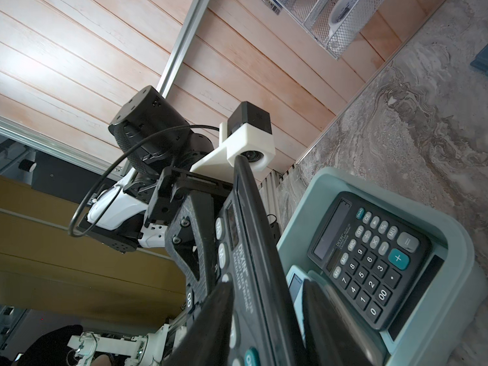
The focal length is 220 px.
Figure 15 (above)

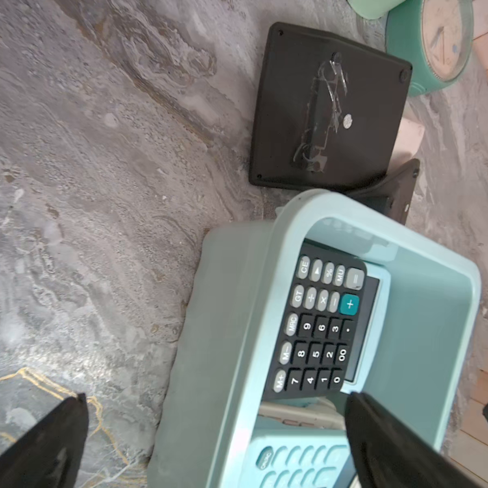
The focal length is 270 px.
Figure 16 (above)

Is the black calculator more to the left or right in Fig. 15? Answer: right
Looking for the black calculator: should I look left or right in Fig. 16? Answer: right
